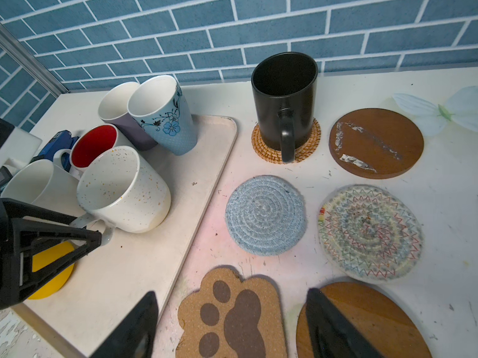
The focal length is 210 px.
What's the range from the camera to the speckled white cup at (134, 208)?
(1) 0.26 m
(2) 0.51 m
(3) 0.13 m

(1)

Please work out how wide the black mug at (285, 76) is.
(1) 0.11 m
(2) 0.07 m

(2)

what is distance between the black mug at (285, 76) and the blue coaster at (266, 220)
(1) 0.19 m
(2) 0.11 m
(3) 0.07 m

(1)

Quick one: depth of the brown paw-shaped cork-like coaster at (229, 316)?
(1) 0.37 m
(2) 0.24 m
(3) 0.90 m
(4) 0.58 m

(2)

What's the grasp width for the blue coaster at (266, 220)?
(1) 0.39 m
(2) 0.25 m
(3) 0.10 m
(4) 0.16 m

(3)

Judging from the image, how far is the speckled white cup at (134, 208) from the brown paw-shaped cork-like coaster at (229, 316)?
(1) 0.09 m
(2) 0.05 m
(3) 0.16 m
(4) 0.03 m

(3)

